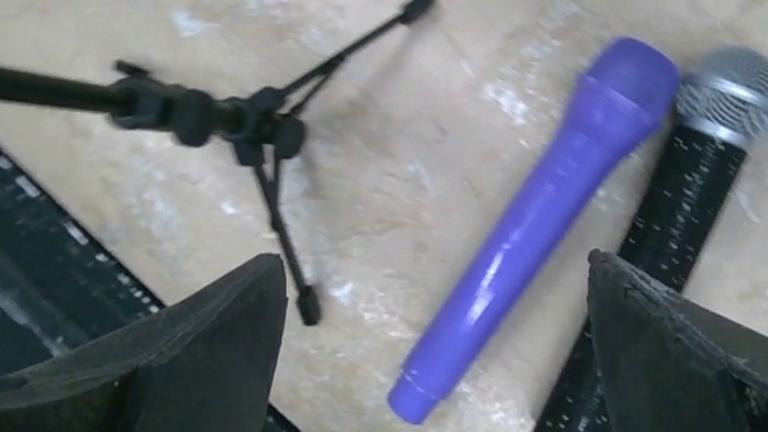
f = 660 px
### Would the purple microphone located at <626, 90> appear on the right or left if this photo were shown unmirrored?
Right

### To come at the purple microphone located at <626, 90> from its side facing away from the gripper, should you approach it from its right or left, in the camera's view?
Right

